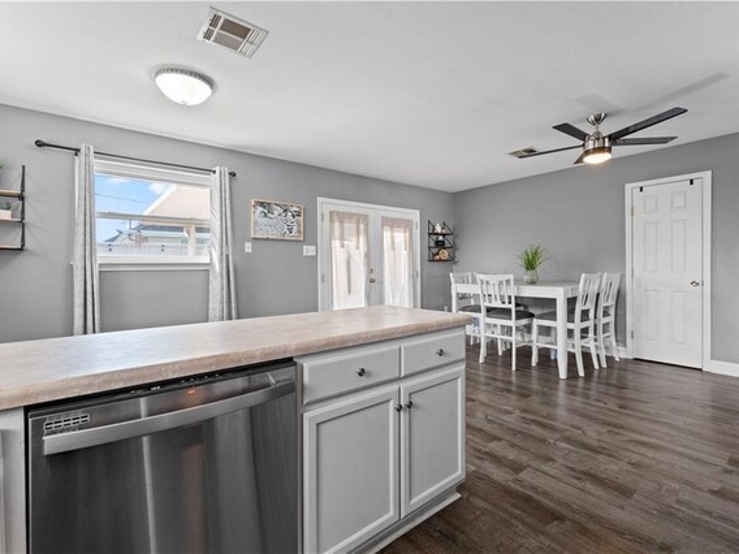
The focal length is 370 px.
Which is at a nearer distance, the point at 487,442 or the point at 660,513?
the point at 660,513

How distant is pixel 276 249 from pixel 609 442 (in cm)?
358

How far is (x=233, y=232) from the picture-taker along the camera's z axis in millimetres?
4009

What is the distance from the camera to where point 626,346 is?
14.7 feet

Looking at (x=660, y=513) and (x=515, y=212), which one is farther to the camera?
(x=515, y=212)

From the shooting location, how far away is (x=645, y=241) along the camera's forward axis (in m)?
4.34

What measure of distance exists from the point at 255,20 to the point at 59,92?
5.99 feet

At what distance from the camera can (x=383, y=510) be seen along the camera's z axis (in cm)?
151

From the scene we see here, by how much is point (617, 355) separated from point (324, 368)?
4.42 m

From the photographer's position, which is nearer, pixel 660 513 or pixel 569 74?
pixel 660 513

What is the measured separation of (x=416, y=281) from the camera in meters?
5.98

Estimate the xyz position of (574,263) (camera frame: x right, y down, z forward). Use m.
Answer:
(2.75, -0.18, 5.01)

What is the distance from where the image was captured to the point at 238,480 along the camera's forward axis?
113 cm

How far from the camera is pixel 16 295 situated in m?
2.89

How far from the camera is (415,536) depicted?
1.60 metres

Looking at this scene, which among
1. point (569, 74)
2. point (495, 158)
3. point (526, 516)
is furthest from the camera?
point (495, 158)

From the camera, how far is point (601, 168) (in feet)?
15.5

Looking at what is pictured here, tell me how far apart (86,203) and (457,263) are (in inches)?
204

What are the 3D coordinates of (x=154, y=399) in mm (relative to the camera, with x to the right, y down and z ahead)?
(-575, 328, 987)

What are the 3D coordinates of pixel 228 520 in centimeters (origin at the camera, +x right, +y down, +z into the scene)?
(-43, 74, 112)

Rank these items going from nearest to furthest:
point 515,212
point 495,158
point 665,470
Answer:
point 665,470, point 495,158, point 515,212

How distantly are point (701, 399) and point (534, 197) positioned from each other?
3.18m

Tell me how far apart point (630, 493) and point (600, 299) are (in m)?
2.73
